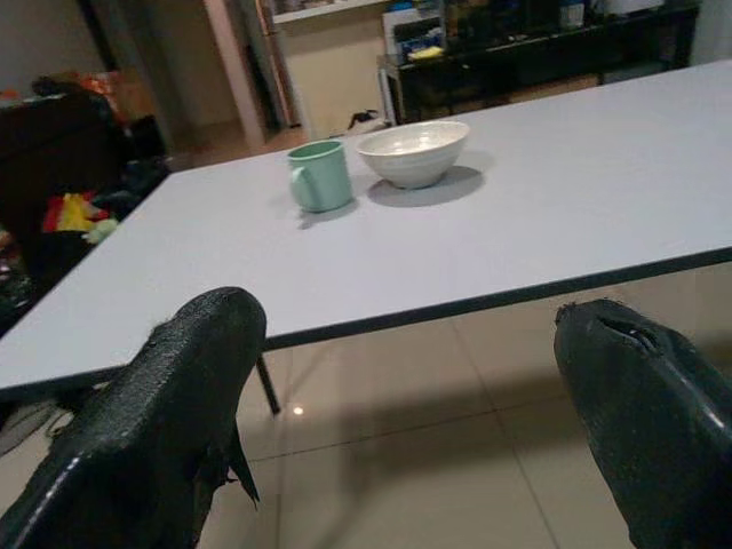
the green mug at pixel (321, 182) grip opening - 7 centimetres
